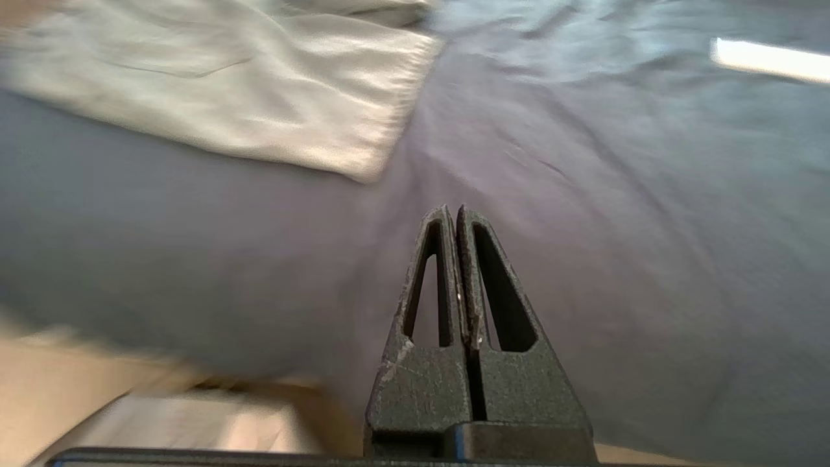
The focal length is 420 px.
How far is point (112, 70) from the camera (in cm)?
49.4
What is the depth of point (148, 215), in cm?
37.7
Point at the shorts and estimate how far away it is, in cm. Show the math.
Pixel: (259, 97)
Endpoints: (15, 91), (417, 91)
Span in the image = 417 - 15 = 402 px
Physical span ≈ 47.7 cm
Depth = focal length · physical span / span in the image = 420 · 47.7 / 402 = 49.8 cm
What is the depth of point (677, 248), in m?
0.32
